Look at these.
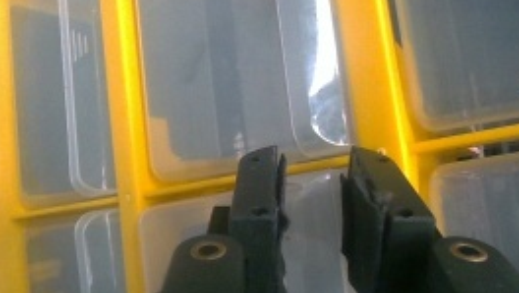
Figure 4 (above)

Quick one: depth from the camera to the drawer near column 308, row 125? 11.0 centimeters
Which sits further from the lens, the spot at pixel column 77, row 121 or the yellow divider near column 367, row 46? the spot at pixel column 77, row 121
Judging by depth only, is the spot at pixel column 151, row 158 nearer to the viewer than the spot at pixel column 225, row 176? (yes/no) no
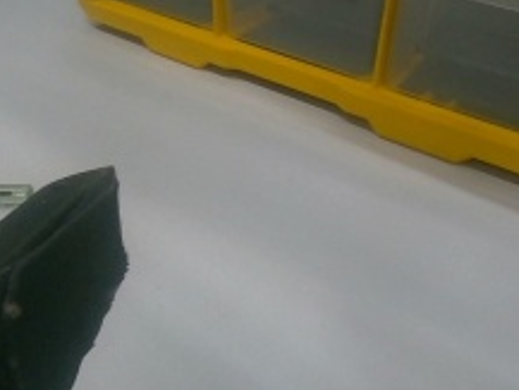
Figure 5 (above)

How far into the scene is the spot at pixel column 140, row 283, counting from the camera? 22.3 centimeters
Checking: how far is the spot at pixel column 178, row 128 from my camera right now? 31.5 centimeters
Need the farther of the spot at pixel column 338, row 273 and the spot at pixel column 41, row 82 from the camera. the spot at pixel column 41, row 82
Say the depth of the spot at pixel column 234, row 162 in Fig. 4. 12.2 centimeters
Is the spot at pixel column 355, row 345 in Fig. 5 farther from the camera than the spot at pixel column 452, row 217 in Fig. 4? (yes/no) yes
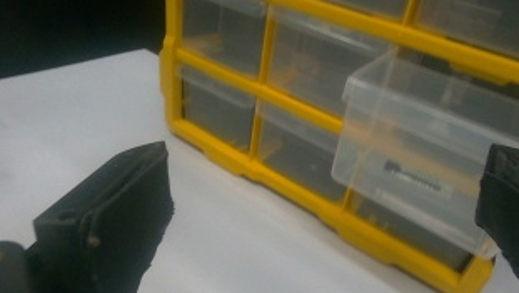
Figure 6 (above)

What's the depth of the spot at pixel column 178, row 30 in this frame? 40.9 centimeters
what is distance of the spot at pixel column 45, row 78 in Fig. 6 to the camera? 58.0 centimeters
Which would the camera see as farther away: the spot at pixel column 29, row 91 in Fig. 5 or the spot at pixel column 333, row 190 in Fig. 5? the spot at pixel column 29, row 91 in Fig. 5
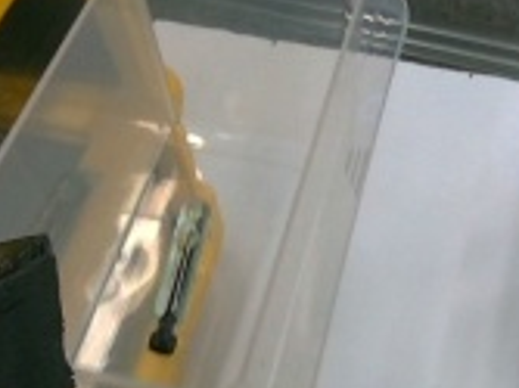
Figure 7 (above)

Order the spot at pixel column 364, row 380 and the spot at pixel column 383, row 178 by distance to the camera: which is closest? the spot at pixel column 364, row 380
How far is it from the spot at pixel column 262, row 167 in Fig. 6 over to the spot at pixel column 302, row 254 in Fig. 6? 11.0 centimeters
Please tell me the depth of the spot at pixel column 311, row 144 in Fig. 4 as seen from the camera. 10.6 centimeters
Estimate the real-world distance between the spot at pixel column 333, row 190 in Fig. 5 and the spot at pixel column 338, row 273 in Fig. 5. 5.8 centimeters
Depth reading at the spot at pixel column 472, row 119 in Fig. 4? 9.9 centimeters
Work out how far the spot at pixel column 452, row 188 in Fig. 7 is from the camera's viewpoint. 36.6 centimeters
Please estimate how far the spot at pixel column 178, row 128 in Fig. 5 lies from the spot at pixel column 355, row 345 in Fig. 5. 17.4 centimeters
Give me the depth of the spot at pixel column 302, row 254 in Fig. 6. 34.9 centimeters
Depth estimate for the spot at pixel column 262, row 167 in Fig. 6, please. 41.4 centimeters
